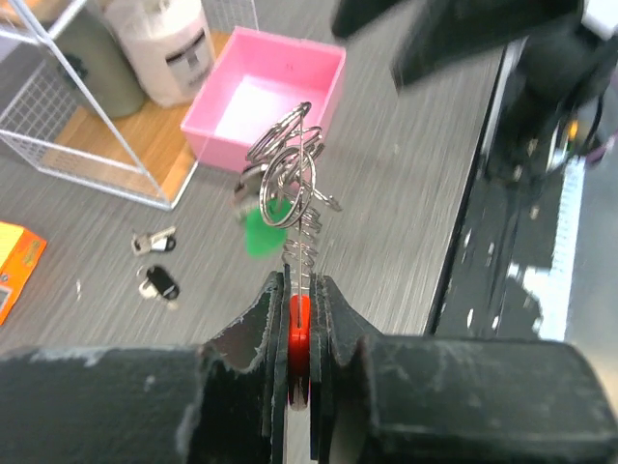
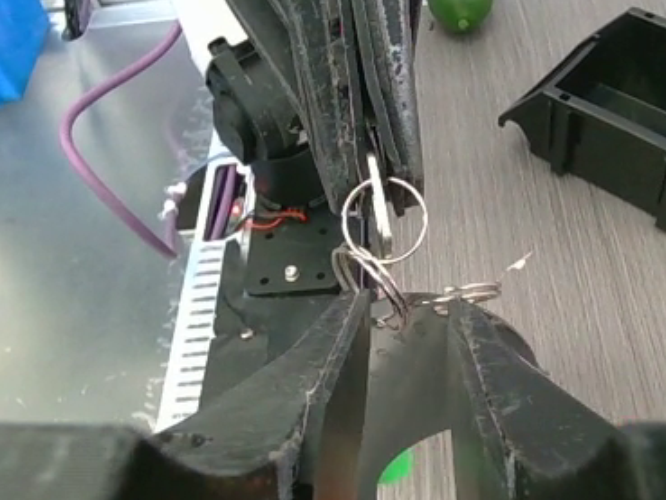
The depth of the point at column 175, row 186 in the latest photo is 59cm.
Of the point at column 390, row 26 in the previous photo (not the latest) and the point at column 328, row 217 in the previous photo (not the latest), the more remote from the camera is the point at column 390, row 26 in the previous photo (not the latest).
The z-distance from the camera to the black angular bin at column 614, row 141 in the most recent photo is 45cm.
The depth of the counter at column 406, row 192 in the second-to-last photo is 47cm.
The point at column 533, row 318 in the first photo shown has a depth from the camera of 40cm.
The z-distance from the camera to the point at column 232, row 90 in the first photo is 52cm.
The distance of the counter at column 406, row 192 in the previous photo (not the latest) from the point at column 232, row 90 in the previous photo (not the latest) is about 27cm.
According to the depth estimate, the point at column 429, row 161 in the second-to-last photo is 49cm from the camera.
